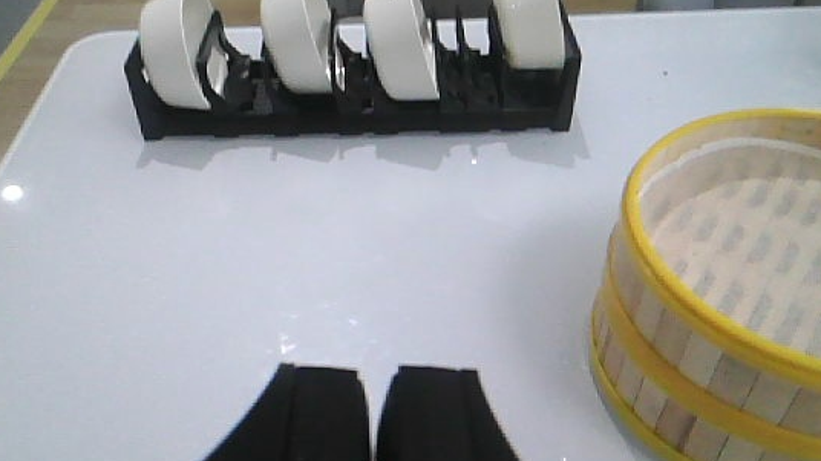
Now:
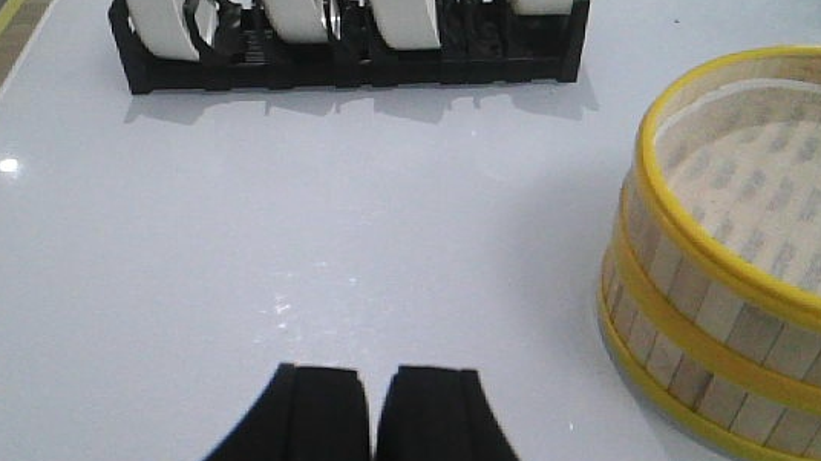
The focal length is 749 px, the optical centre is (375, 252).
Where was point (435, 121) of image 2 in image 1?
[434, 168]
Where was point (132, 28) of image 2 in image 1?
[146, 79]
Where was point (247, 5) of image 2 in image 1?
[255, 56]
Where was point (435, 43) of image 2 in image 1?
[434, 95]
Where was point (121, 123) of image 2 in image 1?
[134, 168]
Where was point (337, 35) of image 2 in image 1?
[341, 87]
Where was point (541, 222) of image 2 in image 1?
[535, 267]
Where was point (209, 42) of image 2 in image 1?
[218, 91]
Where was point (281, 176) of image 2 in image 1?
[287, 221]
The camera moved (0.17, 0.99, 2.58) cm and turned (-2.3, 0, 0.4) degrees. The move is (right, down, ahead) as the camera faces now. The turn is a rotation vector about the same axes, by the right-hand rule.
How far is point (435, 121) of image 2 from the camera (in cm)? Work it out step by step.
Match in image 1: (434, 168)
Lens distortion: small
Without the rotation = (434, 168) rotated by (2.3, 0, -0.4) degrees = (434, 137)
Disparity in y = 137 - 121 = 16 px
Pixels from centre = 137 - 252 = -115 px
Depth = (focal length * move down - pixels from centre * move ahead) / disparity = (749 * 0.99 - (-115) * 2.58) / 16 = (741.51 - (-296.7)) / 16 = 1038.21 / 16 = 64.9 cm
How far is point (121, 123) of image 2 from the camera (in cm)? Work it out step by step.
Match in image 1: (134, 168)
Lens distortion: small
Without the rotation = (134, 168) rotated by (2.3, 0, -0.4) degrees = (132, 139)
Disparity in y = 139 - 123 = 16 px
Pixels from centre = 139 - 252 = -113 px
Depth = (focal length * move down - pixels from centre * move ahead) / disparity = (749 * 0.99 - (-113) * 2.58) / 16 = (741.51 - (-291.54)) / 16 = 1033.05 / 16 = 64.6 cm
